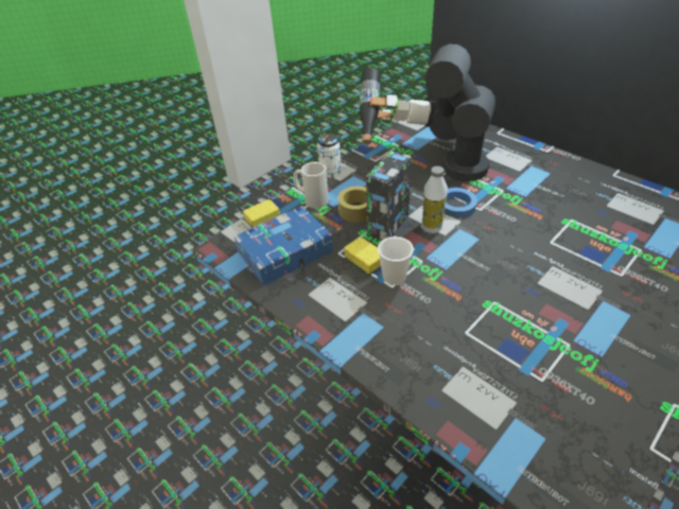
Do you think the bottle @ (434, 202) or the jar @ (329, 154) is closer to the camera? the bottle
Between the point at (100, 504) and the sponge @ (363, 256), what's the distance? A rough figure will do. approximately 136 centimeters
Work out how much farther the point at (100, 504) lies from the camera than the point at (430, 207) does. A rough figure will do. approximately 47 centimeters
